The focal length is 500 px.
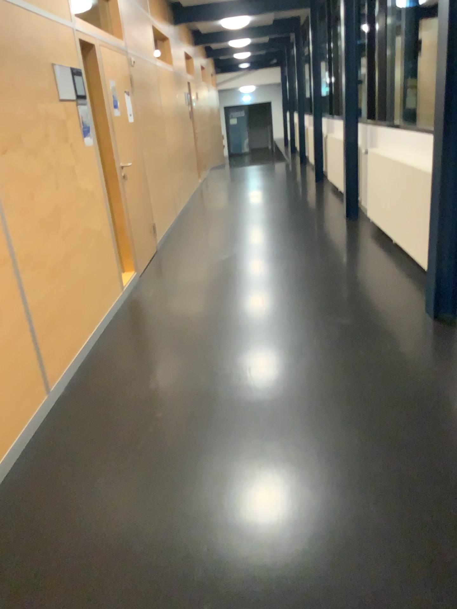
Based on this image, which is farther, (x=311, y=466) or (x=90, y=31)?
(x=90, y=31)

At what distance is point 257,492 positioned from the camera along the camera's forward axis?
1.97 meters

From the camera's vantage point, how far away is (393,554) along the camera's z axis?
1646 mm

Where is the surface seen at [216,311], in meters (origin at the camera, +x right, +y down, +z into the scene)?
(-0.08, 0.10, 3.79)

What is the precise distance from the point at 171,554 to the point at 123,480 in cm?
47

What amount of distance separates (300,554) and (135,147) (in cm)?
420

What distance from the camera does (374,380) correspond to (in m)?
2.66

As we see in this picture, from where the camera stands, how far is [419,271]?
13.5ft

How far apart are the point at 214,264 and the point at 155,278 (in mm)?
605

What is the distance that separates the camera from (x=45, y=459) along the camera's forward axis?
7.58ft

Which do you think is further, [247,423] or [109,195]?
[109,195]

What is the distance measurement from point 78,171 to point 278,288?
1.78m

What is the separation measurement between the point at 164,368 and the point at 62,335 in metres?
0.63

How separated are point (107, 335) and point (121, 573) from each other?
2.11 metres

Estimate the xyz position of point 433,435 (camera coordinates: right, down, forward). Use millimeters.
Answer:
(897, 600, 2195)

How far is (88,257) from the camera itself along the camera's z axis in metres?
3.50

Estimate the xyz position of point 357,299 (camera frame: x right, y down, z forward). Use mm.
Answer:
(962, 14, 3738)

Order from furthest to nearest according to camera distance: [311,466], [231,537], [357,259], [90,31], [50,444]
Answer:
[357,259], [90,31], [50,444], [311,466], [231,537]

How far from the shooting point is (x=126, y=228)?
4.52m

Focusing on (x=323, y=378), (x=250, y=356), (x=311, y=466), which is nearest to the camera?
(x=311, y=466)

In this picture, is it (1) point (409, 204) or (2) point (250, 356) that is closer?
(2) point (250, 356)

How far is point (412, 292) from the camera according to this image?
3750 millimetres

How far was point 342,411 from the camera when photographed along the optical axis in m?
2.43
